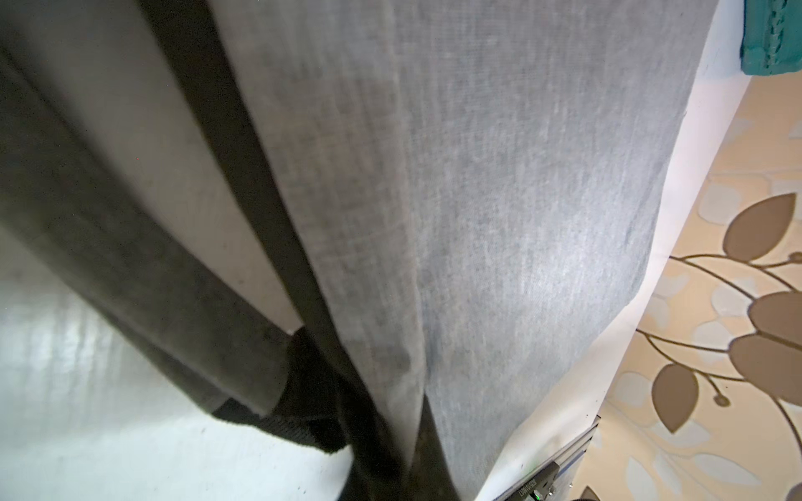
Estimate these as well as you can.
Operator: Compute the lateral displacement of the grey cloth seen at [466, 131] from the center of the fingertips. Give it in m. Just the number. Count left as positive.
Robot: -0.018
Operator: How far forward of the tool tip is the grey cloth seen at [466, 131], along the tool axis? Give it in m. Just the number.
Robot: 0.019
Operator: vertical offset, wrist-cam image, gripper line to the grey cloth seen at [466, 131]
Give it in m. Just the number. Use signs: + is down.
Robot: -0.080
